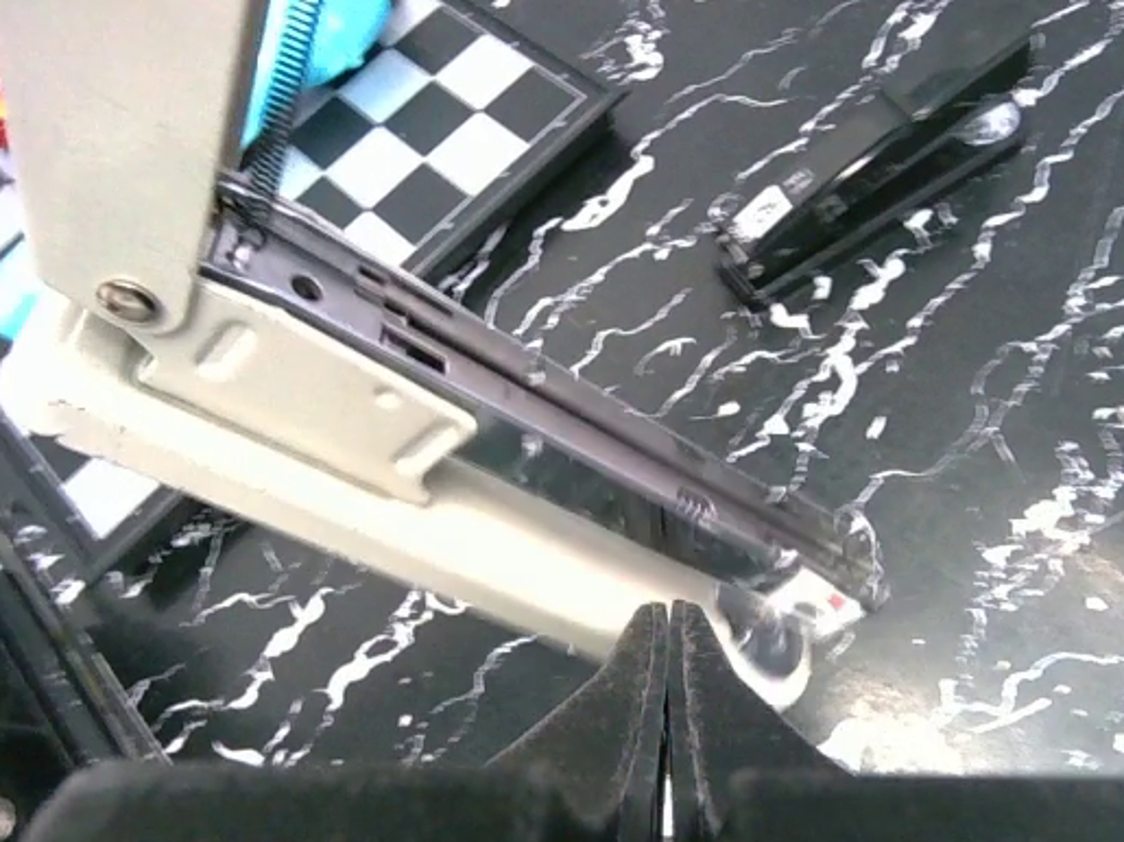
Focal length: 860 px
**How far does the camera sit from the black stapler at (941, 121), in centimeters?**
33.5 centimeters

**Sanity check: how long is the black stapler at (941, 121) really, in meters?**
0.148 meters

